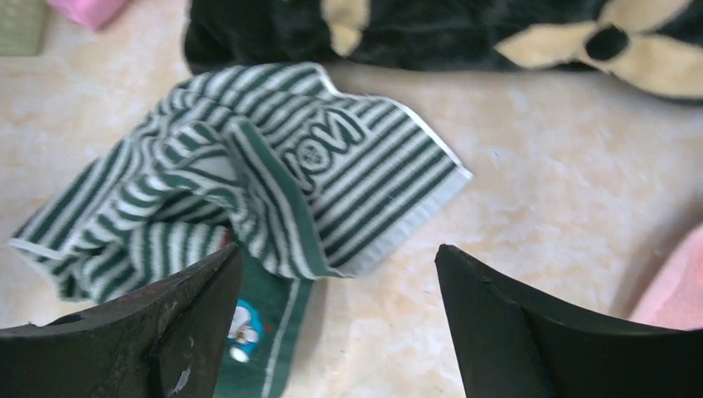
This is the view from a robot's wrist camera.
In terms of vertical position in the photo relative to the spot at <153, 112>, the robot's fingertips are further down.
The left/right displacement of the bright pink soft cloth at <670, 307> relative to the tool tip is 24.9 cm to the right.
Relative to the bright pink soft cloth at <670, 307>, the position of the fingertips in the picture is higher.
